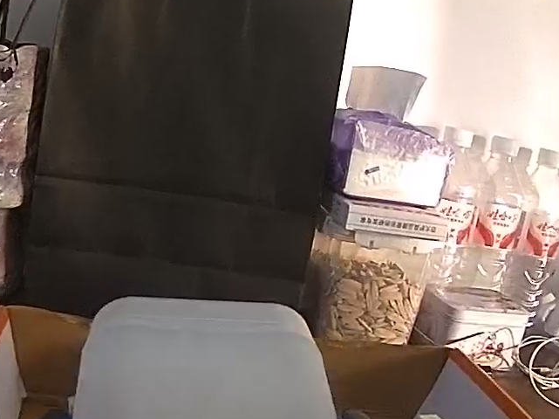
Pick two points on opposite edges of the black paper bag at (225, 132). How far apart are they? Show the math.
True span ≈ 25.4 cm
Endpoints: (44, 104), (329, 148)
Span in the image = √((329 - 44)² + (148 - 104)²) = 288 px
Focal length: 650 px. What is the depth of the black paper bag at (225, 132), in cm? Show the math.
Depth = focal length × true span / span in the image = 650 × 25.4 / 288 = 57.3 cm
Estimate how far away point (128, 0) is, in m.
0.54
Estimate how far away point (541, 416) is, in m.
0.53
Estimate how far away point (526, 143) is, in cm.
69.4
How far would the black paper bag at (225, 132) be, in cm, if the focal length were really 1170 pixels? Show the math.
Depth = focal length × true span / span in the image = 1170 × 25.4 / 288 = 103.2 cm
